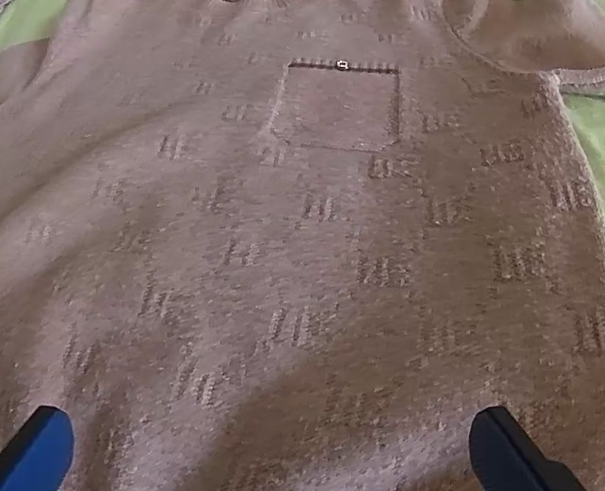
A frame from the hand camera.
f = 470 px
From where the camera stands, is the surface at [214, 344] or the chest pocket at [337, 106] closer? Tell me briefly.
The surface at [214, 344] is nearer the lens.
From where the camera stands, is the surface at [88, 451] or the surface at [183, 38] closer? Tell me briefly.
The surface at [88, 451] is nearer the lens.
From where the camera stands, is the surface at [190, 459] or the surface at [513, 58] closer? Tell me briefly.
The surface at [190, 459] is nearer the lens.
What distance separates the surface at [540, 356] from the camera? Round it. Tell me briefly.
17 cm or so.
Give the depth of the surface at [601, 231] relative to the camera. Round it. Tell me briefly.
Somewhere near 19 cm.
